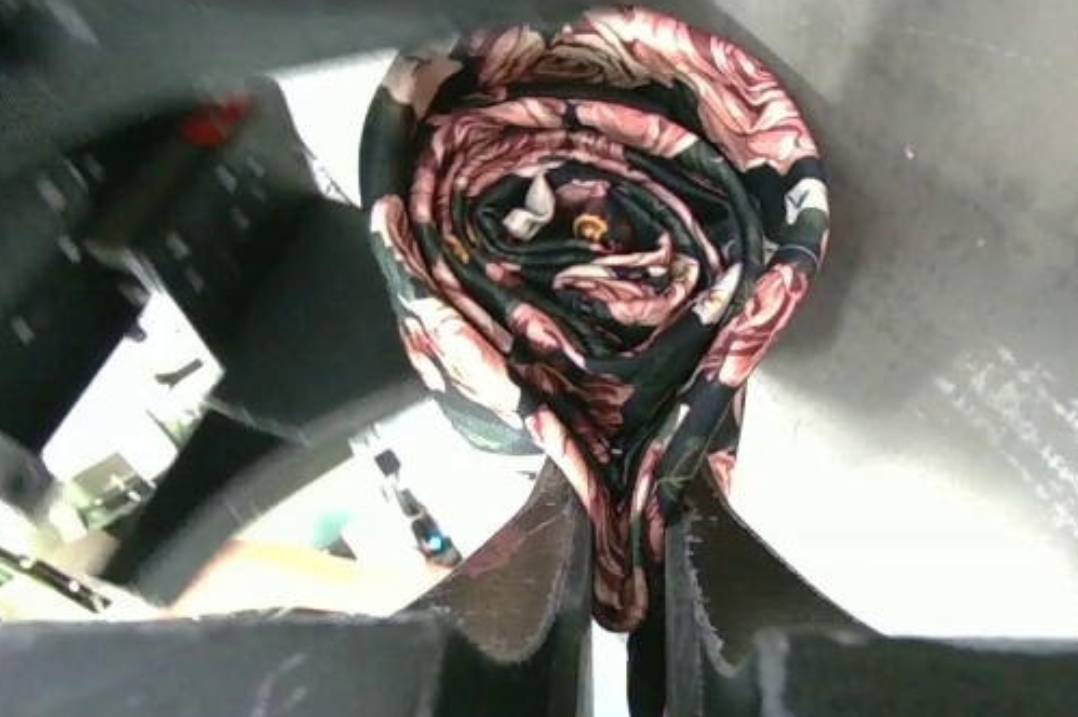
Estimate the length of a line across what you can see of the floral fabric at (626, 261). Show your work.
Actual size ≈ 6.9 cm
Edge pixels: (439, 399), (806, 131)
Size in the image = √((806 - 439)² + (399 - 131)²) = 454 px
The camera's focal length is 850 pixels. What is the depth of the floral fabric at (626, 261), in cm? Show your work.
Distance from the camera = focal length · actual size / size in the image = 850 · 6.9 / 454 = 12.9 cm
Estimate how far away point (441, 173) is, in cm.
12.9
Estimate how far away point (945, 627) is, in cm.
16.8
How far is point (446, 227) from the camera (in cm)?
12.8
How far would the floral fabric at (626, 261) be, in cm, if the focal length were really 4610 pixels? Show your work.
Distance from the camera = focal length · actual size / size in the image = 4610 · 6.9 / 454 = 70.1 cm
